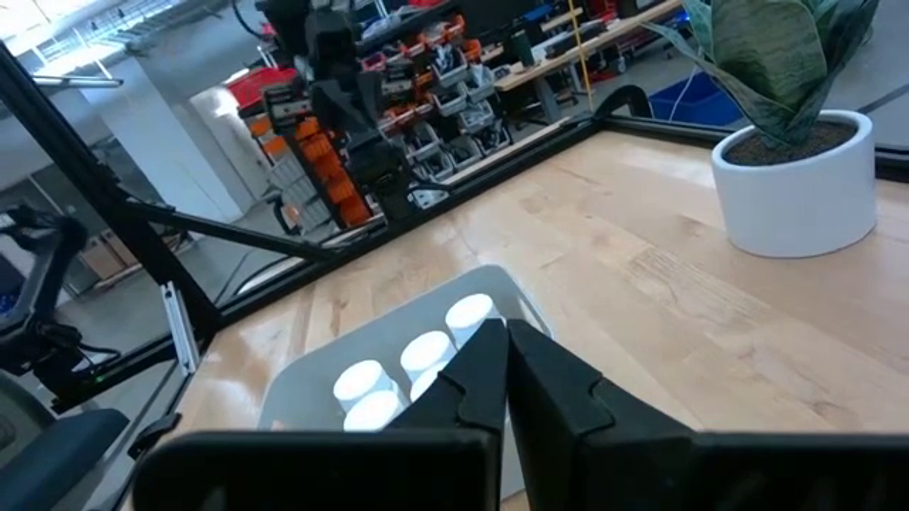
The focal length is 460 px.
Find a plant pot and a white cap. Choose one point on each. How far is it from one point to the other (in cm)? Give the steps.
Plant pot: at (800, 205), depth ≈ 30.6 cm
White cap: at (431, 348), depth ≈ 29.8 cm
Offset in the image plane ≈ 26.6 cm
Depth offset = 30.6 - 29.8 = 0.8 cm
Total distance = √(offset in the image plane² + depth offset²) = √(26.6² + 0.8²) = 26.6 cm
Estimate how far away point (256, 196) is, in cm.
531.3
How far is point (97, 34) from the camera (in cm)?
456.8
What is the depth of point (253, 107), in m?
2.792
